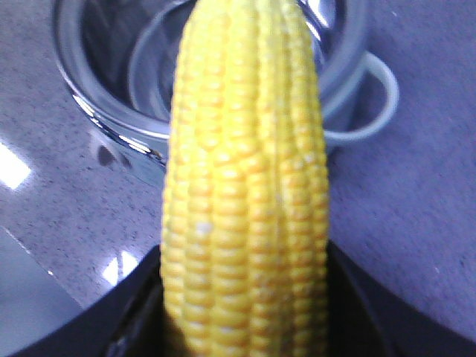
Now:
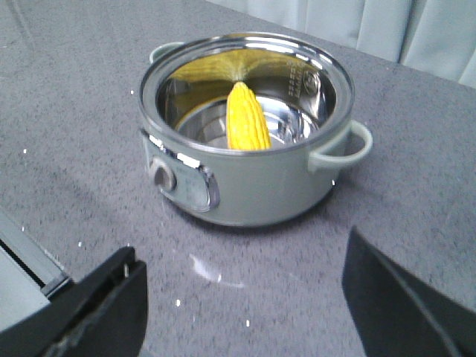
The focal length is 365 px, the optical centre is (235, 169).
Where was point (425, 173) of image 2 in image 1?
[471, 98]
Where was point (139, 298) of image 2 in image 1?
on the gripper
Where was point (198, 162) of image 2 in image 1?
[146, 146]
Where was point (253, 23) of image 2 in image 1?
out of view
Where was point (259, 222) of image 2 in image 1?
hidden
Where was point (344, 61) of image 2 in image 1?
out of view
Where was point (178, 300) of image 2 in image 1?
hidden
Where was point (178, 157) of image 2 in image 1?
[121, 138]
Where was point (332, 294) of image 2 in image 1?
hidden
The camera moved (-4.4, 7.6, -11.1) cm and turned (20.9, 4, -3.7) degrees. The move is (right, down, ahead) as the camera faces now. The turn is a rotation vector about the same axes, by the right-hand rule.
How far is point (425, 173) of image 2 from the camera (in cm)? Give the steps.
In image 1: (471, 98)
Lens distortion: small
Corrected for the turn = (471, 98) rotated by (-20.9, -4, 3.7) degrees = (437, 247)
Disparity in y = 247 − 173 = 74 px
Pixels from centre = 247 − 169 = 78 px
Depth = (focal length × move down − pixels from centre × move ahead) ÷ disparity = (365 × 7.6 − 78 × (-11.1)) ÷ 74 = (2774 − (-865.8)) ÷ 74 = 3639.8 ÷ 74 = 49.2 cm
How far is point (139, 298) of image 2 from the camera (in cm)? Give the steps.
In image 1: it moves with the camera, so can't triangulate
Depth by eye ≈ 10.9 cm
